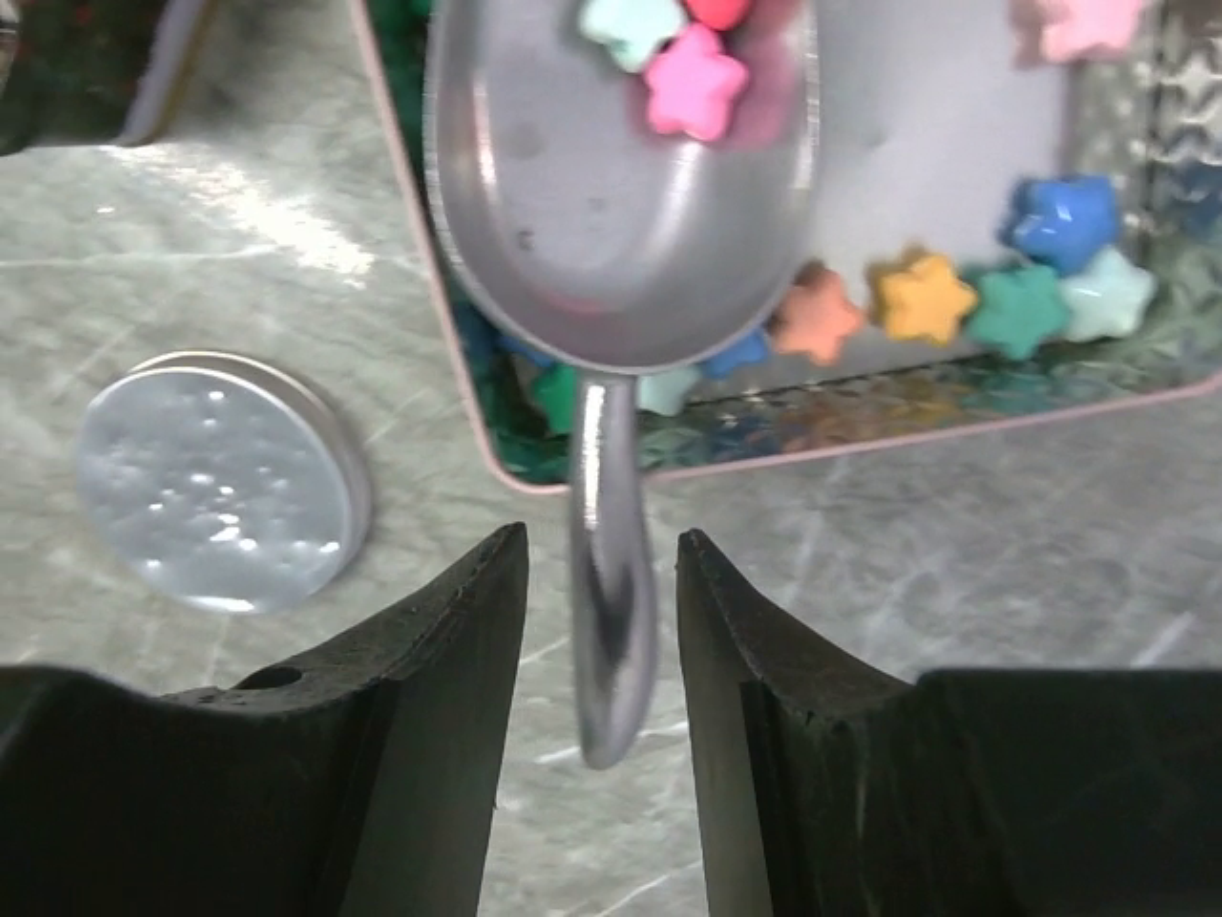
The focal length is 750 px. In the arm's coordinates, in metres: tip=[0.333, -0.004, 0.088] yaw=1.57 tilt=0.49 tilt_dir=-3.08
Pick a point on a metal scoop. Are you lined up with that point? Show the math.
Metal scoop: at (621, 247)
Spot straight below the gripper: (599, 547)
Offset right in the picture ≈ 0.003 m
Offset up in the picture ≈ 0.054 m
Picture right, in the arm's axes = (cos(yaw), sin(yaw)) = (cos(1.57), sin(1.57)) = (0.001, 1.000)
Picture up, in the arm's axes = (-sin(yaw), cos(yaw)) = (-1.000, 0.001)
Move = offset right × picture right + offset up × picture up = 0.003 × (0.001, 1.000) + 0.054 × (-1.000, 0.001) = (-0.054, 0.003) m
New position = tip + move = (0.333, -0.004) + (-0.054, 0.003) = (0.279, -0.001) m
Distance to move = √((-0.054)² + 0.003²) = 0.054 m
Lined up (within 0.02 m)? 0.054 ≥ 0.02, so no
